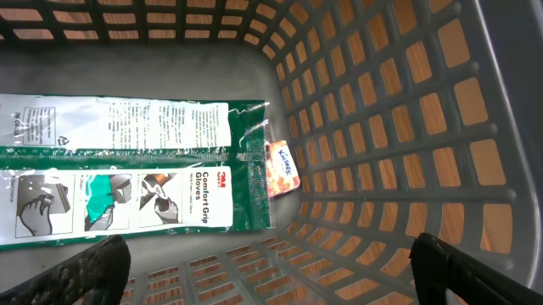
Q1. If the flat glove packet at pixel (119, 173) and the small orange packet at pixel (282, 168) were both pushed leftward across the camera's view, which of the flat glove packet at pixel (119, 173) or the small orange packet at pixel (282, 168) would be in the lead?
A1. The flat glove packet.

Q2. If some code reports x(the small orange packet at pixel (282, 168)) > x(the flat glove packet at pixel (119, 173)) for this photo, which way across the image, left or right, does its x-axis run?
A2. Right.

